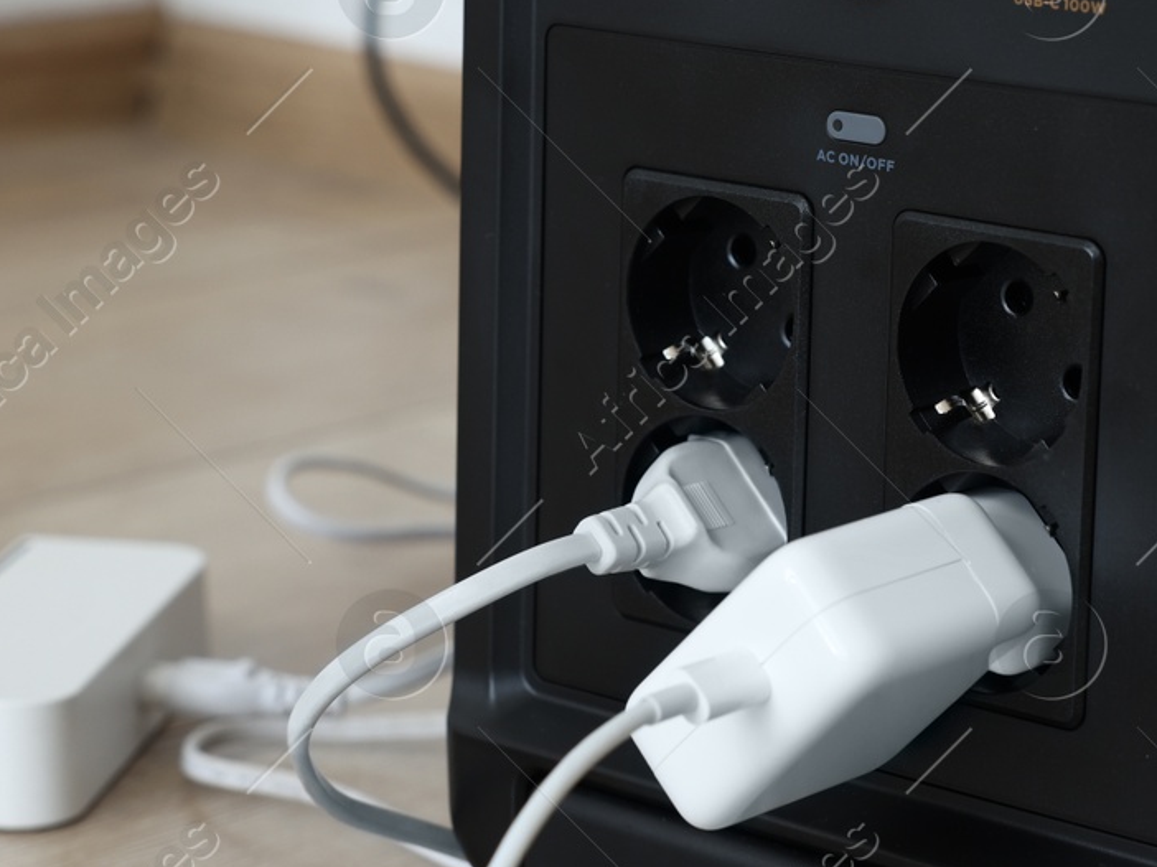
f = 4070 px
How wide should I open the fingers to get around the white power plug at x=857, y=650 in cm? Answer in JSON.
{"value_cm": 4.2}
